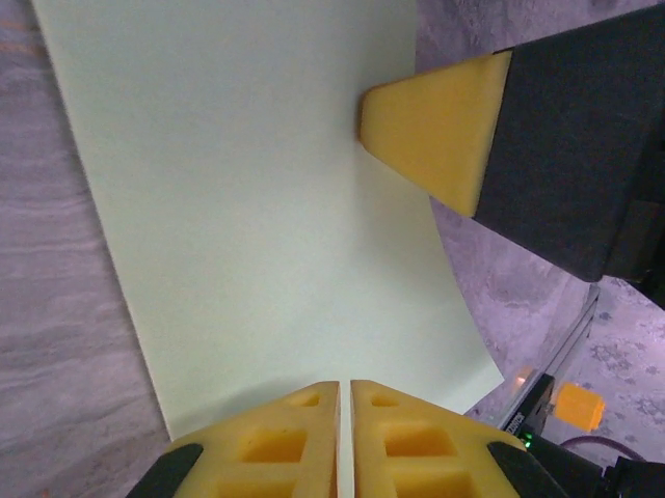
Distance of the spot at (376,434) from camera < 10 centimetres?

yep

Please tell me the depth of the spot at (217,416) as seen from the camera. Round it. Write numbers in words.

ten centimetres

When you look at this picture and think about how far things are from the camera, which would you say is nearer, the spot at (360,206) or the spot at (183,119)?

the spot at (183,119)

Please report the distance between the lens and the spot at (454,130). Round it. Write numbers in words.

nine centimetres

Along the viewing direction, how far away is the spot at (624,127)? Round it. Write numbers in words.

eight centimetres

